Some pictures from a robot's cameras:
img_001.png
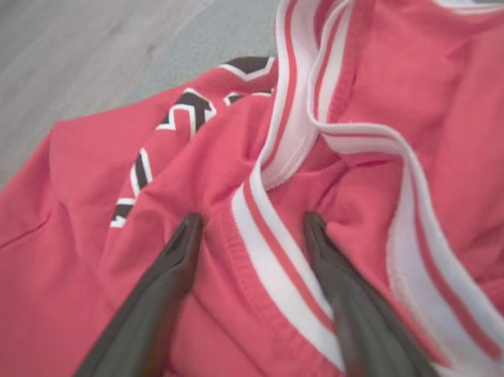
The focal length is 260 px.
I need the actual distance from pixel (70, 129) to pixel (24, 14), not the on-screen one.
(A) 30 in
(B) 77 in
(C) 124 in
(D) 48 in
D
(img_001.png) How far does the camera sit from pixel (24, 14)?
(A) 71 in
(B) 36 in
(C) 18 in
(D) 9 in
B
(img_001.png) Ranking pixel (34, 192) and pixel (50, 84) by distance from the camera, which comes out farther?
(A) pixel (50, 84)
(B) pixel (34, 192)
A
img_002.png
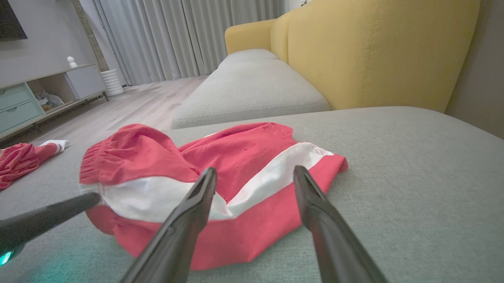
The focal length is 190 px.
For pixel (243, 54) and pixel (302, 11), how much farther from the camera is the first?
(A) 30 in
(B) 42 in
B
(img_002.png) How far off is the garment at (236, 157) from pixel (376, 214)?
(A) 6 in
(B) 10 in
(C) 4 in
A
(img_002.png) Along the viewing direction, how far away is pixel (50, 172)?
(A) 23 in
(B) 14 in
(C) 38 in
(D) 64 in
B
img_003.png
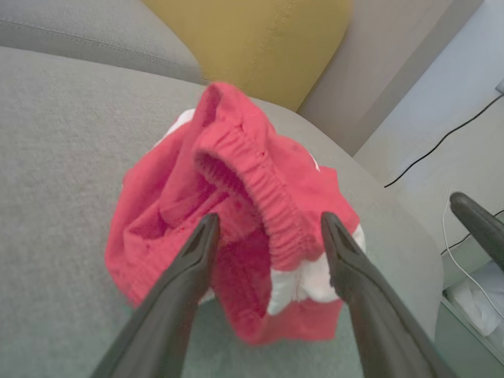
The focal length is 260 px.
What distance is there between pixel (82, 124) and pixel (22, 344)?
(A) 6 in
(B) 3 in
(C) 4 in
A
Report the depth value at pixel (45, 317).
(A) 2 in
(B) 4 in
B
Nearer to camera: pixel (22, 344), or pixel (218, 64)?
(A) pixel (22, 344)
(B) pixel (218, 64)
A
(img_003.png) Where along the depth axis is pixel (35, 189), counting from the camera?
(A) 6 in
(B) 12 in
A
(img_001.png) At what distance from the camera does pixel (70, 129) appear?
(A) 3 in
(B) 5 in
B
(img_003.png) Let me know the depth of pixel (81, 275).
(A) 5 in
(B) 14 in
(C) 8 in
A
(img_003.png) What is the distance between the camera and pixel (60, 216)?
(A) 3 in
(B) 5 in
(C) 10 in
B
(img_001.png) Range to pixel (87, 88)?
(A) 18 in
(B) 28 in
B
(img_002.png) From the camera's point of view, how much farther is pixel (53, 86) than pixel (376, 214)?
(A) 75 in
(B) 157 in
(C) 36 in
A
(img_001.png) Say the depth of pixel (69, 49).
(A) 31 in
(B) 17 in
A
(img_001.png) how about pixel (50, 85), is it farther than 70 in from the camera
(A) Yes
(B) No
B
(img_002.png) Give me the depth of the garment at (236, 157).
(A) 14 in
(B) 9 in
B
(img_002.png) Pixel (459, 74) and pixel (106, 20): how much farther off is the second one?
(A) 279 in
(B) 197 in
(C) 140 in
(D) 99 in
D
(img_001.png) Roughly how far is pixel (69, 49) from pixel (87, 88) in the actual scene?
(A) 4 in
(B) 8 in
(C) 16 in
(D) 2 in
B
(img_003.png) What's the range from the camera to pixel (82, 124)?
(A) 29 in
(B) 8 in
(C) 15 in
B
